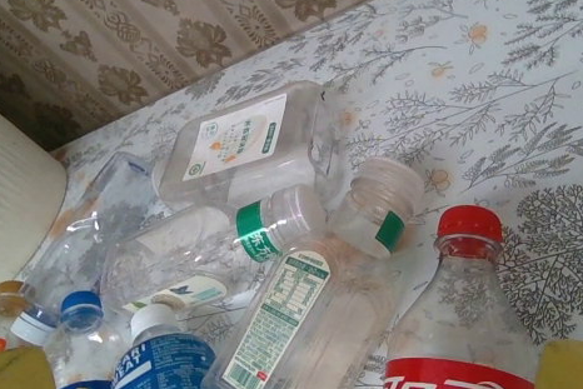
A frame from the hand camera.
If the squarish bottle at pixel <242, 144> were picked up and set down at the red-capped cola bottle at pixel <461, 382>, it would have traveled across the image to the right.
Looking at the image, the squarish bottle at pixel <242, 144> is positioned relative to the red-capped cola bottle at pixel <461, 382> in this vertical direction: up.
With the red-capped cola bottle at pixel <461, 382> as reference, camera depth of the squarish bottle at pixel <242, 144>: farther.
